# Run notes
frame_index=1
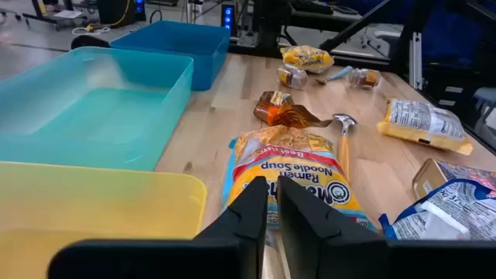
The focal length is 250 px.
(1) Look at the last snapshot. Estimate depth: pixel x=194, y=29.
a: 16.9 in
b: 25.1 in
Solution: b
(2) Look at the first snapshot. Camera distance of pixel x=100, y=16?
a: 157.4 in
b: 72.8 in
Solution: a
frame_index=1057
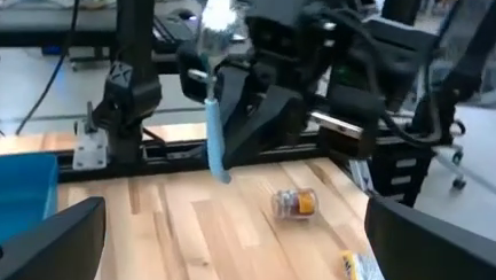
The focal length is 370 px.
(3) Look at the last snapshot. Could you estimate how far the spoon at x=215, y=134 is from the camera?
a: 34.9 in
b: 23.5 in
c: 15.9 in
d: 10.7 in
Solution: d
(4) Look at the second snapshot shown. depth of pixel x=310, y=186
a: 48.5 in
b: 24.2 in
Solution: b
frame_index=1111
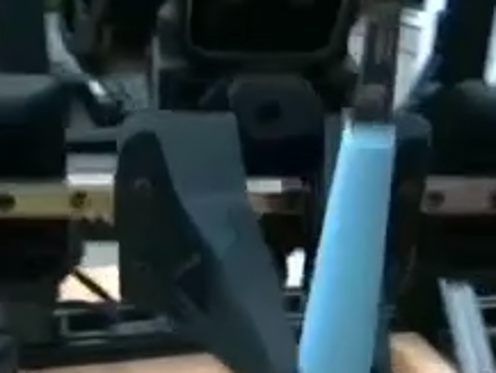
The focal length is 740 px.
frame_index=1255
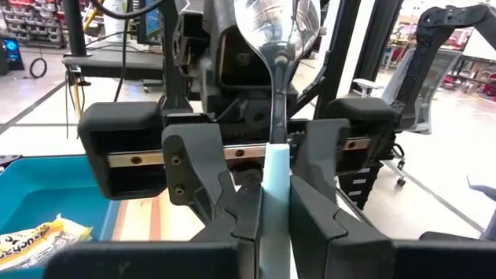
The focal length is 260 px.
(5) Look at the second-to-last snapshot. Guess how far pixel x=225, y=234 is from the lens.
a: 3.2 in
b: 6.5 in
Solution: b
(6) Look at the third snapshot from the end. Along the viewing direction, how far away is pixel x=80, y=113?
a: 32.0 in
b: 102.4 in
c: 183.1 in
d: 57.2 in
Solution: b
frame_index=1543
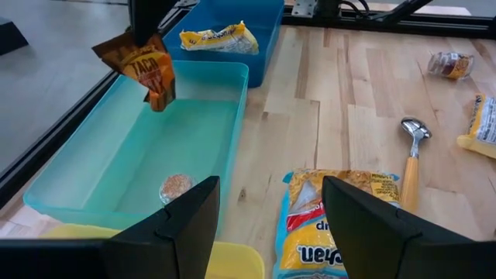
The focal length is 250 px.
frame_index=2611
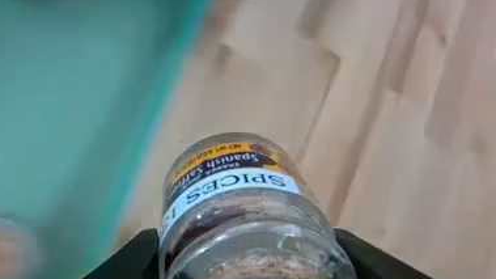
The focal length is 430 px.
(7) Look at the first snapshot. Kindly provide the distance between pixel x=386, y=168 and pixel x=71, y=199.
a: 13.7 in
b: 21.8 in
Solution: a
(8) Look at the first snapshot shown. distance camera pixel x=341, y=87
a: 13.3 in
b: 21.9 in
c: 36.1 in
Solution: b
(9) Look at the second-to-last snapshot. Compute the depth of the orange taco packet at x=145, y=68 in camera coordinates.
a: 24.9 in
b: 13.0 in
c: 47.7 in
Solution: b
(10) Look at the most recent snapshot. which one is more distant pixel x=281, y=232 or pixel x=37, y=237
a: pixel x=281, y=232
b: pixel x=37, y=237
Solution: b
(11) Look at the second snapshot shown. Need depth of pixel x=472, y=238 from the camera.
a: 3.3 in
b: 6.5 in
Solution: a
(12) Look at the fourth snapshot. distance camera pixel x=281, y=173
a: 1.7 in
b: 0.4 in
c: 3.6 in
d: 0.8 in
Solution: c
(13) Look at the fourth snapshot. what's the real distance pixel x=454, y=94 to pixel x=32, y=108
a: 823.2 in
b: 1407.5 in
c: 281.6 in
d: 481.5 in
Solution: c
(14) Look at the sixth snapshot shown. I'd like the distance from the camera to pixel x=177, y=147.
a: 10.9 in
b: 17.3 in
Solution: a
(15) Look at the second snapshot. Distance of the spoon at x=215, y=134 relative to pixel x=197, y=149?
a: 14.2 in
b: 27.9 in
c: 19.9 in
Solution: a
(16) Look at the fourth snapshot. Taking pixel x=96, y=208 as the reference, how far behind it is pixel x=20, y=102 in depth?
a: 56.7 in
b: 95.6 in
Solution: b
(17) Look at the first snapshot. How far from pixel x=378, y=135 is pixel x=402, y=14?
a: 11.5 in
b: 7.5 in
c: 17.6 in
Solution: c
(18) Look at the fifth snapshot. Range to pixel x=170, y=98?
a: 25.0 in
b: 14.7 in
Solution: b
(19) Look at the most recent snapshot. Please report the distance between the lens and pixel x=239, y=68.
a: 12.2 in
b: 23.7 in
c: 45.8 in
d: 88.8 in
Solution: a
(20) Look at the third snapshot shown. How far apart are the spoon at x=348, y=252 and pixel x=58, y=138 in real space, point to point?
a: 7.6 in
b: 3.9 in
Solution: b
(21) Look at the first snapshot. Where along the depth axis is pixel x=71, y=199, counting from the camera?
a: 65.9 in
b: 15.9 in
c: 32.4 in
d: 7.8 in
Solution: d
